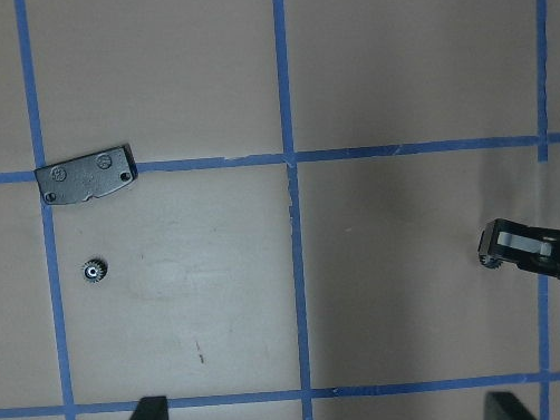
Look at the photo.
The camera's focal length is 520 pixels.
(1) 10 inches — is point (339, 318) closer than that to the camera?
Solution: No.
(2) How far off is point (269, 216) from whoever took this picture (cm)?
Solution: I'd estimate 50.4 centimeters.
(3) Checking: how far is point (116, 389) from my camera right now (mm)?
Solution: Estimated at 522 millimeters.
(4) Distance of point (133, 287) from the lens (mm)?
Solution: About 511 millimeters.
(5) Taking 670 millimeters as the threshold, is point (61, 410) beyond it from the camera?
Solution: No.
